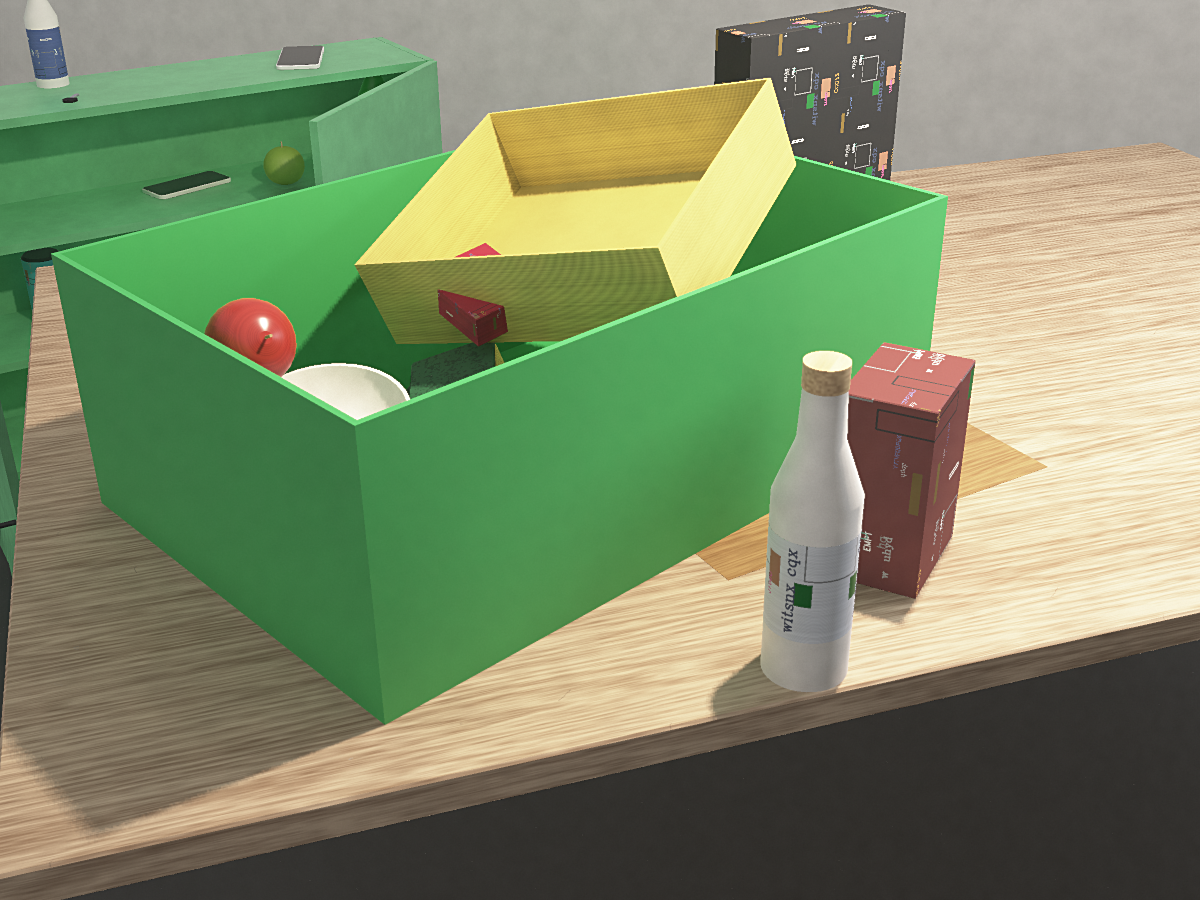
am i right that the bin at (584, 204) is further from camera than the bottle at (814, 538)
Yes or no?
Answer: yes
Kindly provide the distance between the spot at pixel (8, 270) and the bin at (584, 204). Use meters. Reply in plain English.
Answer: The distance of the spot at pixel (8, 270) from the bin at (584, 204) is about 1.61 m.
Tell me the distance from the camera to the box at (907, 460). Use meters. Reply in plain English.
Answer: Seen from the camera, the box at (907, 460) lies at a depth of 0.99 m.
Need depth of the spot at pixel (165, 406) from the camera. Use meters. Reply in plain English.
Answer: The camera's distance to the spot at pixel (165, 406) comes out to 1.00 m.
2.2 m: is the spot at pixel (525, 95) farther than that from the camera? Yes or no?
Answer: yes
Depth of the spot at pixel (377, 206) from the viewer? Use meters. Reply in plain English.
Answer: The camera is separated from the spot at pixel (377, 206) by 1.26 m.
Work out how far the box at (907, 460) is from the bottle at (814, 538). Use meters. Reply in plain English.
Answer: As the crow flies, the box at (907, 460) to the bottle at (814, 538) is 0.14 m.
Checking: how far is the spot at pixel (408, 15) from my camera right now? Use meters. Reply in plain English.
Answer: The estimated depth of the spot at pixel (408, 15) from the camera is 3.68 m.
